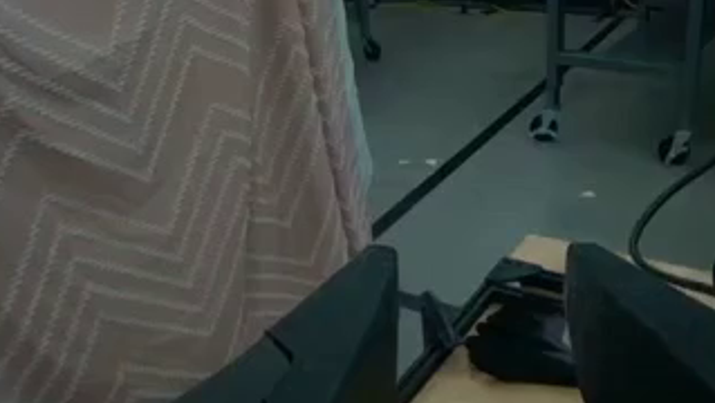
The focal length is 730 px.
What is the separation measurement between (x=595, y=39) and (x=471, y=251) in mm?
2455

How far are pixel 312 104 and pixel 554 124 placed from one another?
79.31 inches

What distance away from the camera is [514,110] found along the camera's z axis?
3.544 metres

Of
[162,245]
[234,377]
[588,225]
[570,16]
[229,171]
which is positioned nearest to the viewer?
[234,377]

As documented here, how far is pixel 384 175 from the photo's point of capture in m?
3.047

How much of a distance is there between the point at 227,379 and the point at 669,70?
3247 millimetres

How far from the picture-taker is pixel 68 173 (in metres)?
1.120

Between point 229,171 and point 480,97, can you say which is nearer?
point 229,171

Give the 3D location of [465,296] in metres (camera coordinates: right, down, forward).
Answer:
(0.334, 0.290, 2.232)

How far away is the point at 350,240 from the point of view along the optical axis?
5.668ft

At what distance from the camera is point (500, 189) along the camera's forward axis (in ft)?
9.287

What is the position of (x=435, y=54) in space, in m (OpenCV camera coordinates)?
(0.503, -0.935, 4.543)

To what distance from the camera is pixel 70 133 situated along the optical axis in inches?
43.49

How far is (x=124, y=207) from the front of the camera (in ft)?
4.014

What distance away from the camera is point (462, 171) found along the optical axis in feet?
9.883

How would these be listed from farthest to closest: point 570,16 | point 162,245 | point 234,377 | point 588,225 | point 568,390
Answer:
1. point 570,16
2. point 588,225
3. point 162,245
4. point 568,390
5. point 234,377

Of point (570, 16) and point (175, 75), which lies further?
point (570, 16)

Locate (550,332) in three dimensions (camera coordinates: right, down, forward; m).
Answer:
(0.232, 0.156, 0.863)

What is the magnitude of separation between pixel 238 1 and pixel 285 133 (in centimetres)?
29.8

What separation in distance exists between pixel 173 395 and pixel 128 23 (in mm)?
663

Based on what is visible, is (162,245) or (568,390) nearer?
(568,390)

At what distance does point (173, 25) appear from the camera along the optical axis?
122.8 cm

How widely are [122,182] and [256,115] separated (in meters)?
0.316
